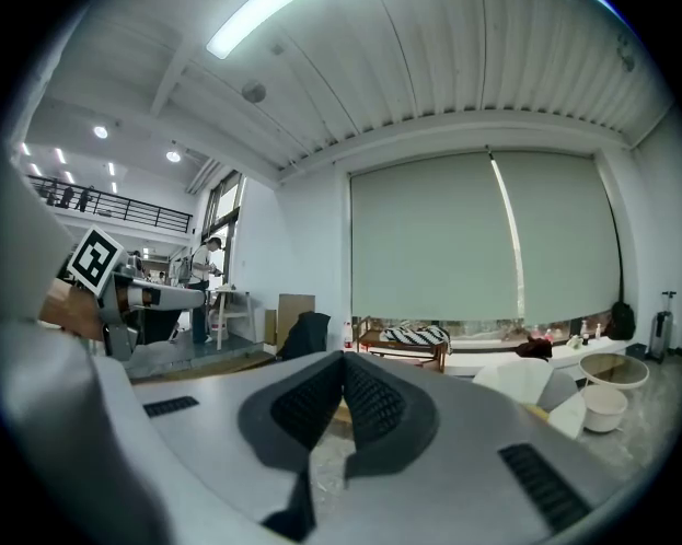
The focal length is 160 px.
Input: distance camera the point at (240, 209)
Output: 2.96 meters
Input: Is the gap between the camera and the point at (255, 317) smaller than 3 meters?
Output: yes
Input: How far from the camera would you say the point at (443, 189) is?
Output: 1.42 meters
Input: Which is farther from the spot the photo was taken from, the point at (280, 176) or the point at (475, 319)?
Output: the point at (280, 176)
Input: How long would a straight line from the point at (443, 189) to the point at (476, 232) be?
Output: 0.55 meters
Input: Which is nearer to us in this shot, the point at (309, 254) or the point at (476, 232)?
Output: the point at (476, 232)
